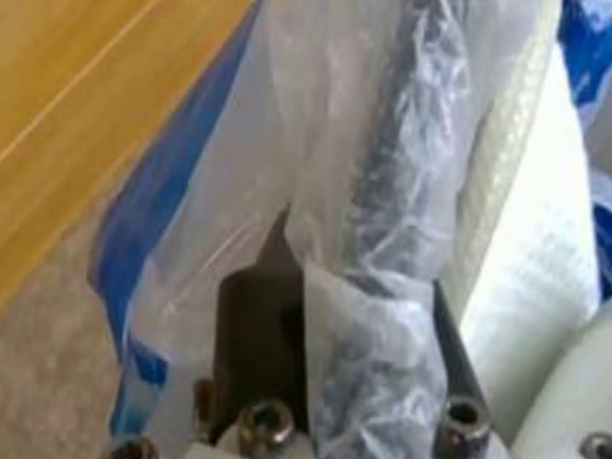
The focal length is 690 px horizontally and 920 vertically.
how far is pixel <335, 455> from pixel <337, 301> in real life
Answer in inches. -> 0.7 inches
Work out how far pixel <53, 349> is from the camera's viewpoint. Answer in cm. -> 41.1 centimeters
